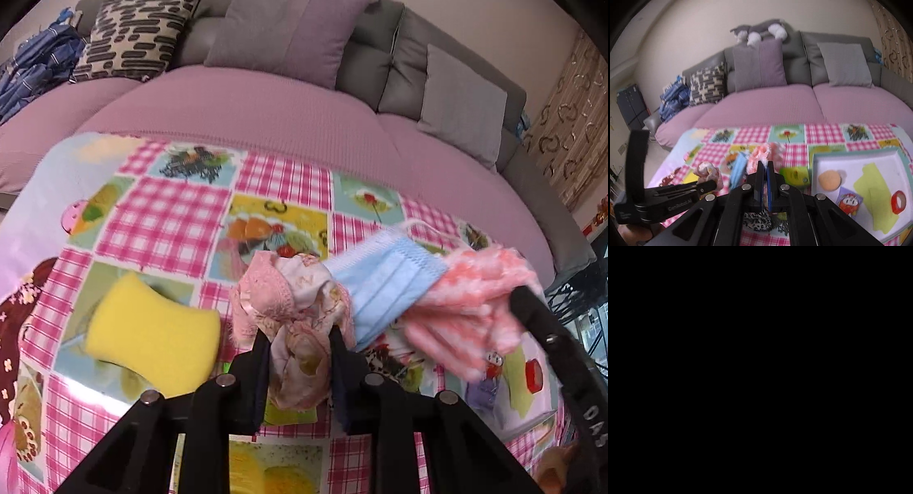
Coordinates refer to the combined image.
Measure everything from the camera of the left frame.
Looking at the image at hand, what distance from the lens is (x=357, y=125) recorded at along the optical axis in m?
0.56

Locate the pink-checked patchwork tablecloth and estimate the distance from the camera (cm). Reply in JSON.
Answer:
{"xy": [167, 218], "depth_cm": 23.6}

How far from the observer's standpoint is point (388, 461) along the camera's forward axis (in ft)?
0.14

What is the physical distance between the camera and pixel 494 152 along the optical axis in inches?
28.31

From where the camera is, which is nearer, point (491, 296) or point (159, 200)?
point (491, 296)

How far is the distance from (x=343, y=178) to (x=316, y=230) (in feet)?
0.41

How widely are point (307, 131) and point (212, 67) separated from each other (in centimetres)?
47.9

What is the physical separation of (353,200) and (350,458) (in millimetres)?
306

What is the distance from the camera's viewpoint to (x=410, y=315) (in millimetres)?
168

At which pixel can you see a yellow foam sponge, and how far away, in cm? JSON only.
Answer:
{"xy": [150, 331], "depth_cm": 14.1}

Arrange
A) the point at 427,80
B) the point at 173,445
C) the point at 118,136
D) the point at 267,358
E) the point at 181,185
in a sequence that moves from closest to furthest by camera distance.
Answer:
the point at 173,445, the point at 267,358, the point at 181,185, the point at 118,136, the point at 427,80

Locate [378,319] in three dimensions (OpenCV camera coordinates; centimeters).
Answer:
(4.5, 4.3, 14.2)

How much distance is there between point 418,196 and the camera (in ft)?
1.59

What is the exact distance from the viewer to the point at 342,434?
161 mm

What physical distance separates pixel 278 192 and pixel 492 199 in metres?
0.67

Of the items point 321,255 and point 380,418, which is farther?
point 321,255

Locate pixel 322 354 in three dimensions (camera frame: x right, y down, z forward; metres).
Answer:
(0.008, 0.046, 0.102)

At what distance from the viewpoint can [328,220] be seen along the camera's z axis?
301 mm

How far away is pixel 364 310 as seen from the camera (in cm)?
14.5

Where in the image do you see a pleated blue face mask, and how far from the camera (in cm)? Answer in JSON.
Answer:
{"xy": [395, 283], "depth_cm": 14.5}
